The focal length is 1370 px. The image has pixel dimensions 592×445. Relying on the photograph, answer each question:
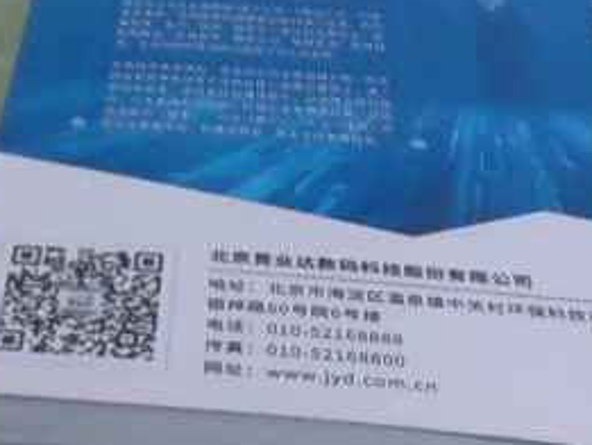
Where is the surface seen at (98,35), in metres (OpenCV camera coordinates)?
(-0.042, -0.040, 0.291)

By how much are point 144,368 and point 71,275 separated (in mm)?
25

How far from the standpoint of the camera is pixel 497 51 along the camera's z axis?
300mm

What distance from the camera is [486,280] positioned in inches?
9.64

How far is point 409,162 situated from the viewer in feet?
0.88

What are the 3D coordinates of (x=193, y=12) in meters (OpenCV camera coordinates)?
(-0.022, -0.046, 0.301)

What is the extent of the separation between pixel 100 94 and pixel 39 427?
0.08 m

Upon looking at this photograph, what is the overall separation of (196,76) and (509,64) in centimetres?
6.6

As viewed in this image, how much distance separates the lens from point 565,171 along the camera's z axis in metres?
0.27

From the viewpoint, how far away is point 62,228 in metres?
0.24

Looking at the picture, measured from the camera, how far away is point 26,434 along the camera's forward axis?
218mm

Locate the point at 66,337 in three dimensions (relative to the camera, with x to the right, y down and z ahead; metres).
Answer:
(-0.037, 0.019, 0.223)

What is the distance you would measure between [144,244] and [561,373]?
7.4cm

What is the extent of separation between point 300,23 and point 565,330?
3.87 inches

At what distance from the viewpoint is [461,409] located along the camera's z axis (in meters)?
0.22

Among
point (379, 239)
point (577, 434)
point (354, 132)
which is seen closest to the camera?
point (577, 434)

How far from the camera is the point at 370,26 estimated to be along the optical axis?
0.30 meters

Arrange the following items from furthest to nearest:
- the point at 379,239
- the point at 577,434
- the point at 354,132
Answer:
the point at 354,132 → the point at 379,239 → the point at 577,434

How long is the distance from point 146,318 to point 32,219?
3.2cm

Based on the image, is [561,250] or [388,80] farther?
[388,80]

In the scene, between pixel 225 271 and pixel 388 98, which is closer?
pixel 225 271

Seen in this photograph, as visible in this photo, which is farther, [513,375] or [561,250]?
[561,250]

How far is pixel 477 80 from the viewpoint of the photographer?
0.952ft
